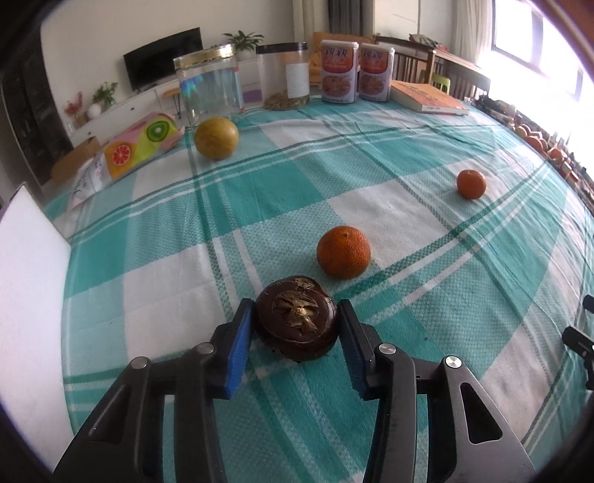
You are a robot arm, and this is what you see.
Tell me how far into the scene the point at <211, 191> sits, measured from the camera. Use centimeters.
19.7 cm.

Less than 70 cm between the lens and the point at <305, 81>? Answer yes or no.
Yes.

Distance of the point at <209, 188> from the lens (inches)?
7.9 in.

